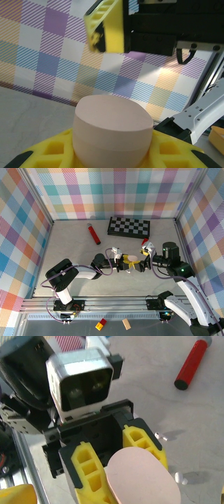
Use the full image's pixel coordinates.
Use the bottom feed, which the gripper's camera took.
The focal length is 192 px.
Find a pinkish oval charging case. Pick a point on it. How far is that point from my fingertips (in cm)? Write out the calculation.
Where the fingertips would meet: pixel (128, 493), depth ≈ 9.3 cm
Pinkish oval charging case: pixel (142, 486), depth ≈ 12.8 cm
Forward = object depth − fingertip depth = 12.8 − 9.3 = 3.5 cm
Right of the fingertips ≈ 1.0 cm
Down from the fingertips ≈ 0.8 cm
Straight-line distance = √(forward² + right² + down²) = √(3.5² + 1.0² + 0.8²) = 3.7 cm
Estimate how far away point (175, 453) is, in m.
0.414
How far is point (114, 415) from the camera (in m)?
0.186
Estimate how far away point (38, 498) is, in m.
0.409
